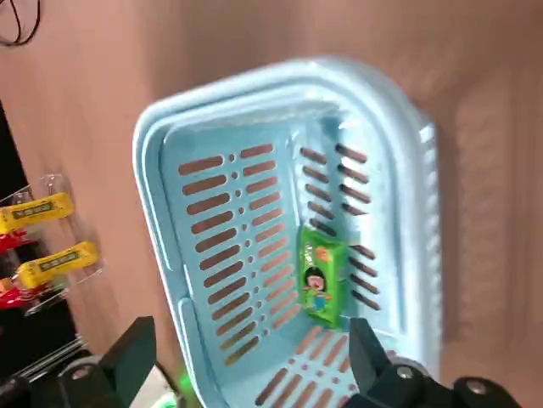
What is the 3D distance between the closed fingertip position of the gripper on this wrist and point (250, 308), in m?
0.226

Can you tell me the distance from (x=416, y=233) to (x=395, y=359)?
59 millimetres

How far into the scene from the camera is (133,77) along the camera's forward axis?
1.821 ft

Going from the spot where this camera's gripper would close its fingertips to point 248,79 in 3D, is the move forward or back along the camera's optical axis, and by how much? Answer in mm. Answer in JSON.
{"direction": "forward", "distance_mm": 25}

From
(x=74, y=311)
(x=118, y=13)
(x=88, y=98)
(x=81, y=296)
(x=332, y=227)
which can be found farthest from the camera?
(x=74, y=311)

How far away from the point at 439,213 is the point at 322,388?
0.211 meters

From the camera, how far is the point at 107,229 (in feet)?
2.690

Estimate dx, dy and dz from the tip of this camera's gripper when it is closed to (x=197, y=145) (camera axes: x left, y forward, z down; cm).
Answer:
(5.9, 14.0, -10.8)

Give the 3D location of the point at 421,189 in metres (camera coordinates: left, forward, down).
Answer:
(-0.065, 0.143, -0.007)

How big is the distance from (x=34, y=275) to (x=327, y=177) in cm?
79.1

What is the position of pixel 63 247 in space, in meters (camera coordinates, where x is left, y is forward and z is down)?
(0.713, 1.109, 0.144)

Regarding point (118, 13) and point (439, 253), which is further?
point (118, 13)

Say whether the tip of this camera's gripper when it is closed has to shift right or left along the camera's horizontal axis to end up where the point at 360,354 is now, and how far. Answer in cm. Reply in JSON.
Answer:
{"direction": "right", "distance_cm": 4.0}

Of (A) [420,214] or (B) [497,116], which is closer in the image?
(A) [420,214]

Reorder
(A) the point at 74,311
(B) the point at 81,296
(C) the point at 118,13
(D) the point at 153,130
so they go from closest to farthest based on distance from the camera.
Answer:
(D) the point at 153,130, (C) the point at 118,13, (B) the point at 81,296, (A) the point at 74,311

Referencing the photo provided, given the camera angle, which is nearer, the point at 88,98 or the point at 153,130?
the point at 153,130

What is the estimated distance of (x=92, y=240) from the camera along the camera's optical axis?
907 millimetres

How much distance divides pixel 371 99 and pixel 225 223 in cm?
22.6

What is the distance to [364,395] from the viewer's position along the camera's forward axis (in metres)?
0.079

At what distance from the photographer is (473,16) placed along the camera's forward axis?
0.250 meters

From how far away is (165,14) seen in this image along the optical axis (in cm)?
46.2

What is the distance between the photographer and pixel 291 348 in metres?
0.391

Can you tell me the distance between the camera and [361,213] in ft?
1.179

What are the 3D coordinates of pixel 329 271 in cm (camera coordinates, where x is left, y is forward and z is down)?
(-6.4, 37.1, 7.4)

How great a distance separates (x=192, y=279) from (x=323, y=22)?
11.14 inches

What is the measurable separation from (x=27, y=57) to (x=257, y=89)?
3.033 ft

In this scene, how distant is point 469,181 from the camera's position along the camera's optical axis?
28.5 cm
